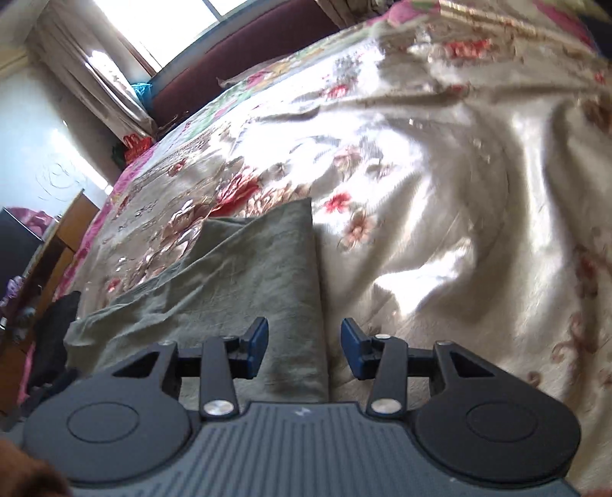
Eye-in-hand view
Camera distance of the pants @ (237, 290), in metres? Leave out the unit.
0.211

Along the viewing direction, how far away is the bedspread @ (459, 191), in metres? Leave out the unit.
0.185

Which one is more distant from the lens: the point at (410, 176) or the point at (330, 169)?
point at (330, 169)

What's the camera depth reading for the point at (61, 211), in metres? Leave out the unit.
1.508

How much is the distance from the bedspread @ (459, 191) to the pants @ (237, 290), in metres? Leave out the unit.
0.184

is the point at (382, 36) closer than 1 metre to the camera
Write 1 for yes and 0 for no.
1

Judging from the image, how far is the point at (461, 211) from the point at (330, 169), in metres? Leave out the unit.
0.154

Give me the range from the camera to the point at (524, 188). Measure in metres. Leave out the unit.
0.157

